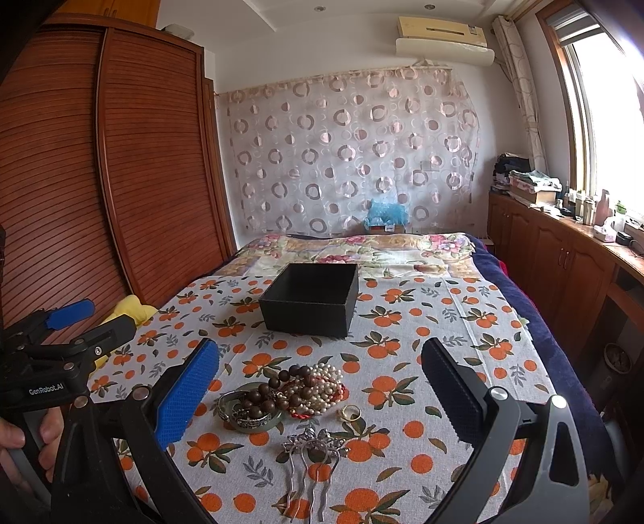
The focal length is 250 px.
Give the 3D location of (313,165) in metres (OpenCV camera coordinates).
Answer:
(-0.063, -0.940, 2.046)

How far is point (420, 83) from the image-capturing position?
151.4 cm

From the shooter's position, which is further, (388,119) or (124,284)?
(388,119)

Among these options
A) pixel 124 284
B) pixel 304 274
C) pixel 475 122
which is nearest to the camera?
pixel 304 274

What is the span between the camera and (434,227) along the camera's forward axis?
79.64 inches

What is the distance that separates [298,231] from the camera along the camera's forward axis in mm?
2346

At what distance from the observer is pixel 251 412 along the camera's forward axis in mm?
214

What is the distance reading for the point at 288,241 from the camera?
157.8cm

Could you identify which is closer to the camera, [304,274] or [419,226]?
[304,274]

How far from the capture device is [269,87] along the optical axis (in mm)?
1775

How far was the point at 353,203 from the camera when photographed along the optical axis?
2139 mm

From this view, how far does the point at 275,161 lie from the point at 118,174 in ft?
5.23

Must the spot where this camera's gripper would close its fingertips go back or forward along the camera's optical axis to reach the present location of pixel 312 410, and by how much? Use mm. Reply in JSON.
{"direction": "forward", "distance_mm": 101}

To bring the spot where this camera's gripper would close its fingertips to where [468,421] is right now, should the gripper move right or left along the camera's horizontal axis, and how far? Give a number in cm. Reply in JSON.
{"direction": "right", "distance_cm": 4.7}

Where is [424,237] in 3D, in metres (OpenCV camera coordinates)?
(0.638, -0.212, 1.416)

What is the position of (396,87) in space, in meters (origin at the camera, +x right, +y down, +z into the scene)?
(0.635, -1.548, 1.586)

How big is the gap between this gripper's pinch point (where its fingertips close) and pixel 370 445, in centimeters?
15.1

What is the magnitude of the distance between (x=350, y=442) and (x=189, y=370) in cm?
19.1

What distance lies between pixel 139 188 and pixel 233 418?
1022 mm

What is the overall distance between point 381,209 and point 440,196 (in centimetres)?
54.6

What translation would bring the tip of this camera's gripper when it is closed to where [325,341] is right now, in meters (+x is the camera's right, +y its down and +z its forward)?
(0.005, 0.061, 0.211)

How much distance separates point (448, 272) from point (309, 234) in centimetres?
150.9

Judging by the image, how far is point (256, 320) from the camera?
403mm

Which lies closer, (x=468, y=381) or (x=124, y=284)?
(x=468, y=381)

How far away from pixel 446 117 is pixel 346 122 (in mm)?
871

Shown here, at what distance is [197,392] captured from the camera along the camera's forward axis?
8.1 centimetres

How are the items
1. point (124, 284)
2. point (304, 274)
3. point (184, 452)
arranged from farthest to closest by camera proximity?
point (124, 284), point (304, 274), point (184, 452)
